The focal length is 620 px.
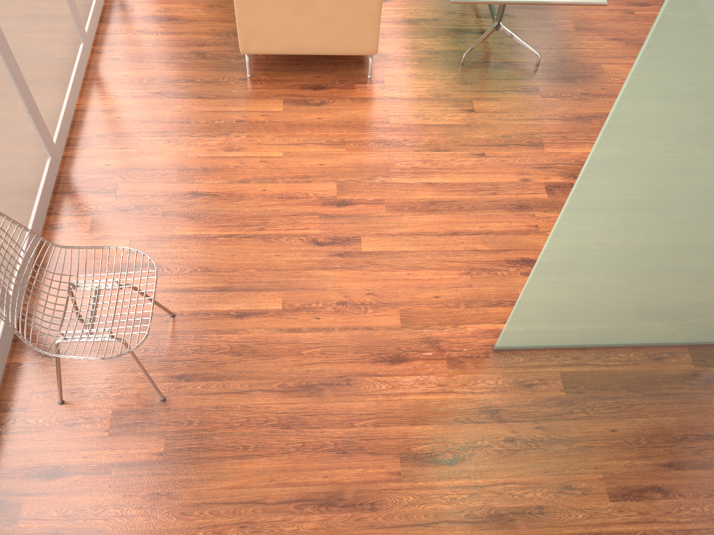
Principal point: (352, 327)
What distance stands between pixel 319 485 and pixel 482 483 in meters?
0.69

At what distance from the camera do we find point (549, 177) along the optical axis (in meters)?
3.62

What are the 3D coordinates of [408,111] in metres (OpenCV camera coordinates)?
(0.36, -1.36, 3.87)

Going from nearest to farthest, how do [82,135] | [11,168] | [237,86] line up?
[11,168] → [82,135] → [237,86]

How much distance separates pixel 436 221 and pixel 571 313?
3.24 feet

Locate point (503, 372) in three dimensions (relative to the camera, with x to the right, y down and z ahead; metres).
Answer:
(0.72, 0.21, 2.92)

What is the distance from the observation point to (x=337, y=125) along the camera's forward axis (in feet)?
12.4

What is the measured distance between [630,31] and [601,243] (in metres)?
3.02

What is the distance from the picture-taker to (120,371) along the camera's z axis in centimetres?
282

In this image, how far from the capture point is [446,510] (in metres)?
2.56

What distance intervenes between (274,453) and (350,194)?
1567 mm

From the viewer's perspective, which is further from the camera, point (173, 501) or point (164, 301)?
point (164, 301)

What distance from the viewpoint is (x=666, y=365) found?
9.79 ft

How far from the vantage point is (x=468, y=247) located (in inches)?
130

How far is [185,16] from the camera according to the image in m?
4.28

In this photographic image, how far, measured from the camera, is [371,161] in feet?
11.9

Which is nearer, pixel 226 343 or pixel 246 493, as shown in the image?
pixel 246 493

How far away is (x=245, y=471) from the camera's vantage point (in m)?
2.60

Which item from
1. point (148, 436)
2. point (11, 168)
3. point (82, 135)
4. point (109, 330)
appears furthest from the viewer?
point (82, 135)

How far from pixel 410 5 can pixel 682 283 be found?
305 centimetres

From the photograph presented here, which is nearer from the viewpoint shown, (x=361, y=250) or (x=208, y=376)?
(x=208, y=376)

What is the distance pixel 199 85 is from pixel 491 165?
6.24 feet

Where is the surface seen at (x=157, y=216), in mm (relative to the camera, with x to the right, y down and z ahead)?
(-1048, -594, 3315)
